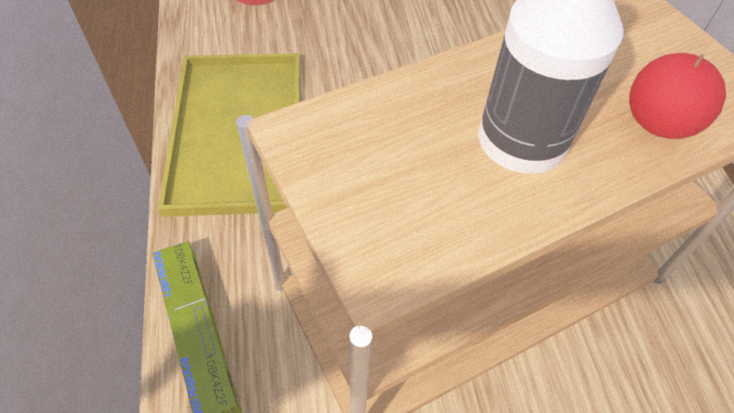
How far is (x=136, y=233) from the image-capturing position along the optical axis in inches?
66.34

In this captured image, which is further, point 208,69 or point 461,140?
point 208,69

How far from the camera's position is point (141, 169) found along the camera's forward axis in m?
1.826

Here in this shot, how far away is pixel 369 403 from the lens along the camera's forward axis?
1.988 ft

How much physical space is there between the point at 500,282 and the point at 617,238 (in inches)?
5.13

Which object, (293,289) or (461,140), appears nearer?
(461,140)

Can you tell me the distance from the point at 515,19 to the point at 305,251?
0.947 feet

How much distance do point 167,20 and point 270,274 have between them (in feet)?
1.684

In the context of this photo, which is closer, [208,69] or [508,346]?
[508,346]

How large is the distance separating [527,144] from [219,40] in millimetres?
672

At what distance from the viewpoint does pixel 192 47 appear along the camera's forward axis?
928 mm

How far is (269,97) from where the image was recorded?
0.865 metres

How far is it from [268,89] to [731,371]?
697mm

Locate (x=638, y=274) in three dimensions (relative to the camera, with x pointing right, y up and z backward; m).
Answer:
(0.326, -0.081, -0.700)

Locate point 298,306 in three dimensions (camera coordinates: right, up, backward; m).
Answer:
(-0.078, -0.114, -0.666)

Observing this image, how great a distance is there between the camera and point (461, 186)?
1.400 ft

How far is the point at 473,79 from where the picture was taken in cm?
49.0

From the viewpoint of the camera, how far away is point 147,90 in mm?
2170

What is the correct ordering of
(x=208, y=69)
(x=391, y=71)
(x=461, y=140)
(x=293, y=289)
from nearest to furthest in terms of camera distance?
(x=461, y=140) < (x=391, y=71) < (x=293, y=289) < (x=208, y=69)

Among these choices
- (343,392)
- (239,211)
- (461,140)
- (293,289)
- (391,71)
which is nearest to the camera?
(461,140)

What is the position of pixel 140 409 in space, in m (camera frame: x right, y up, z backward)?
(-0.238, -0.213, -0.612)

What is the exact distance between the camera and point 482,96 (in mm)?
479

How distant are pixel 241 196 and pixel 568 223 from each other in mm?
469
